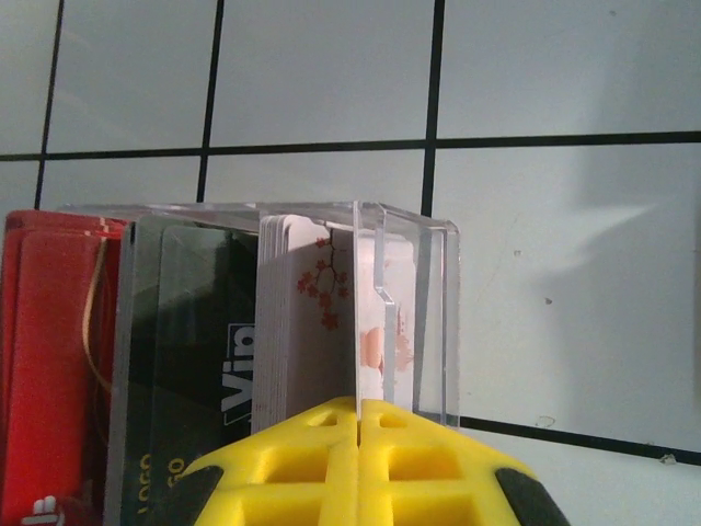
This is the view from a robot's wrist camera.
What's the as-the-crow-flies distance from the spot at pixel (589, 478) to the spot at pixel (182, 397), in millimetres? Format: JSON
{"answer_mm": 129}

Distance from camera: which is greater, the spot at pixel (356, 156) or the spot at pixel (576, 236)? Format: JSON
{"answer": "spot at pixel (356, 156)"}

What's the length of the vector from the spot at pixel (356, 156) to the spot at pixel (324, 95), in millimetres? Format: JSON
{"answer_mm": 30}

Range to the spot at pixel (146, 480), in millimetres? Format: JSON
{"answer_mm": 115}

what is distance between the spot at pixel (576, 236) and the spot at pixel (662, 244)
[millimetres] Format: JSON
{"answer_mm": 25}

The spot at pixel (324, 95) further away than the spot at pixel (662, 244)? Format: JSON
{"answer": true}

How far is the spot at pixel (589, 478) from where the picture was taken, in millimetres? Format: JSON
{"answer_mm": 138}

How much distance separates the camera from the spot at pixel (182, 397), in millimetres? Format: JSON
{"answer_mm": 120}

